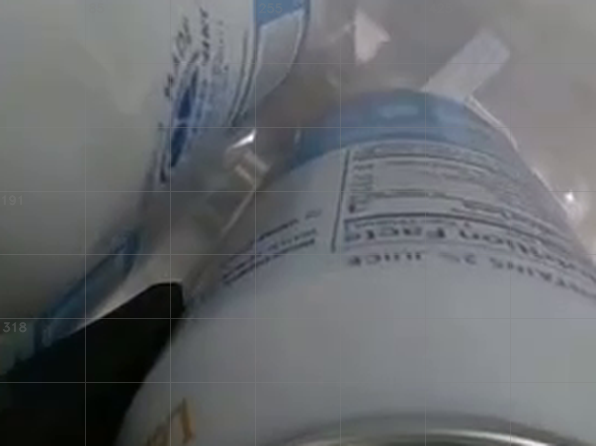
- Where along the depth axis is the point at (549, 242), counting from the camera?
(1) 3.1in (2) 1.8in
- (1)
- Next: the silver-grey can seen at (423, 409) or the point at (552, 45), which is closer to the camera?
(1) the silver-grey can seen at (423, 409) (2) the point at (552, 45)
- (1)
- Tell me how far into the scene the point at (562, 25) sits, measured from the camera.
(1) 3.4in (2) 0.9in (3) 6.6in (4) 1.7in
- (3)
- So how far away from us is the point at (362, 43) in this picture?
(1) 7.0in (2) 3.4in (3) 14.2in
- (1)
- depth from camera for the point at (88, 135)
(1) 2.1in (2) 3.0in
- (2)
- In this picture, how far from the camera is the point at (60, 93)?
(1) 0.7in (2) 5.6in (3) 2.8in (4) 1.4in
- (3)
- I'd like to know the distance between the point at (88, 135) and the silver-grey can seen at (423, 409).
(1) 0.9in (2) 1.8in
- (2)
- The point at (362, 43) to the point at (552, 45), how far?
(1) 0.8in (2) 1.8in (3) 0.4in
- (2)
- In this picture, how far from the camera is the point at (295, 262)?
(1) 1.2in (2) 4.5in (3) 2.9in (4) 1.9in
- (3)
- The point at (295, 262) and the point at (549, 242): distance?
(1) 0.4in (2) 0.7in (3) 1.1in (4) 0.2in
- (3)
